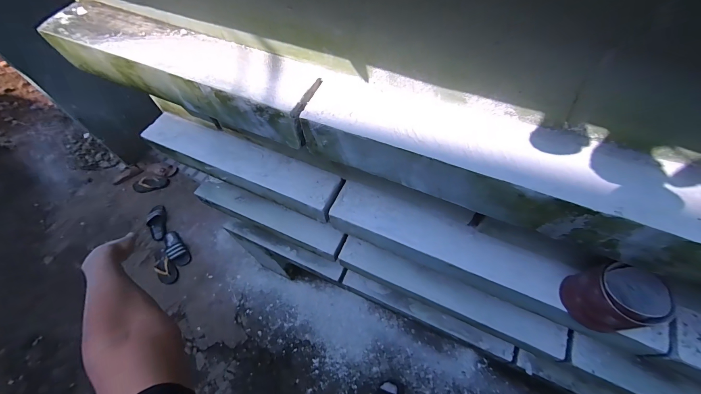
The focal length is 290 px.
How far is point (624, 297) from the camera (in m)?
0.411
